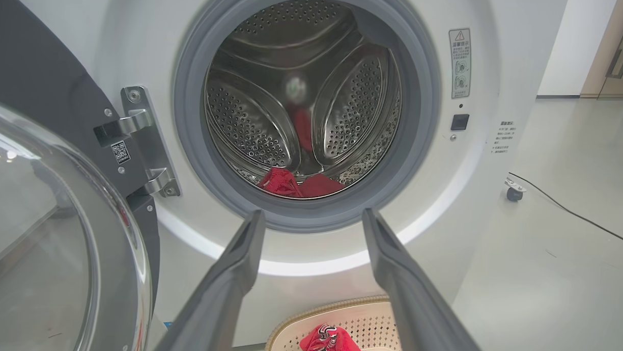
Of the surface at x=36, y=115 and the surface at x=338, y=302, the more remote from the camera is the surface at x=338, y=302.
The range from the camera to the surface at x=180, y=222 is 337 mm.
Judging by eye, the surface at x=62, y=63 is 175 mm from the camera.
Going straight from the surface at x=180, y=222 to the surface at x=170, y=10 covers 248 mm.
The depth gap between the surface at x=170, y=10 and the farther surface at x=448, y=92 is 72 mm.
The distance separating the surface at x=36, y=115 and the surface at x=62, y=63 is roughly 46 mm.
